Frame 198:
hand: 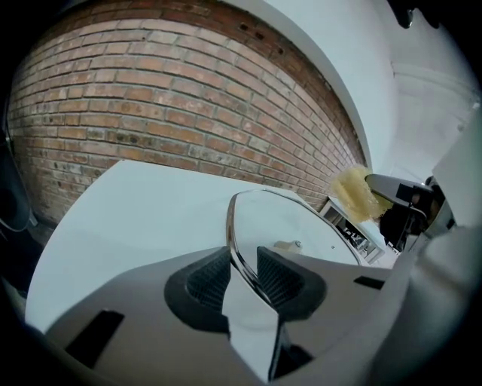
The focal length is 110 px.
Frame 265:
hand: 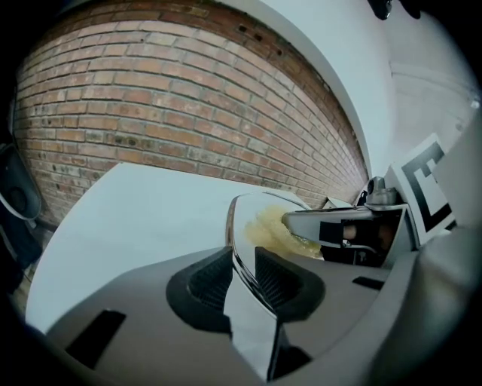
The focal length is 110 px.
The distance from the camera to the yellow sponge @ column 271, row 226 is 0.150 m.
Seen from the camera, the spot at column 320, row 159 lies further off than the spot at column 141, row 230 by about 0.601 m.
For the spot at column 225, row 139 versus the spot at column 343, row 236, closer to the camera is the spot at column 343, row 236.
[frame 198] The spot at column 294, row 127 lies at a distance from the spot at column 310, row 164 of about 0.312 m.
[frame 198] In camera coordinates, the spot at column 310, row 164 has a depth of 0.727 m.
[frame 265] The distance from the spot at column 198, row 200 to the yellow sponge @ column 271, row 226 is 0.200 m.
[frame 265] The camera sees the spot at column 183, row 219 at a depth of 0.210 m.
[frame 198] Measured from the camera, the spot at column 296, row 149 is 0.617 m away.
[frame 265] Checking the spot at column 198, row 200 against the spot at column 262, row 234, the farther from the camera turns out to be the spot at column 198, row 200.
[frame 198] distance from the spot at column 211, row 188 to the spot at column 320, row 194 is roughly 1.128 m
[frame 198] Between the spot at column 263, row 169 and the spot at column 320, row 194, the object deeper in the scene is the spot at column 320, row 194.
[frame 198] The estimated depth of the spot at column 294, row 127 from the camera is 0.535 m.
